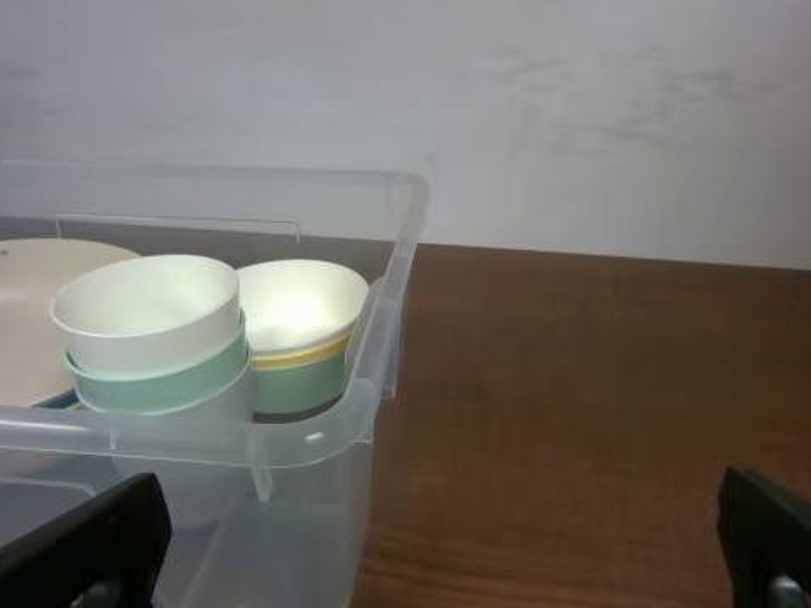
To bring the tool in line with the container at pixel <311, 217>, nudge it left.
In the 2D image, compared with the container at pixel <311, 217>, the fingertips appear lower.
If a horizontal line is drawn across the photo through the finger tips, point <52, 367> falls above it.
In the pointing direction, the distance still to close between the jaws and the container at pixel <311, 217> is 13 in.
